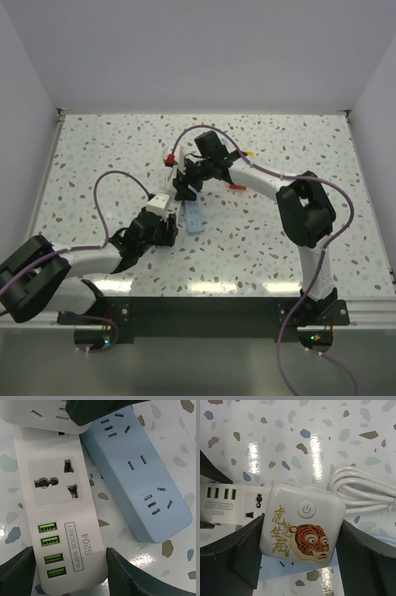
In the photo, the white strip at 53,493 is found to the left of the gripper.
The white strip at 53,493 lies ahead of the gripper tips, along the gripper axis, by 24 mm.
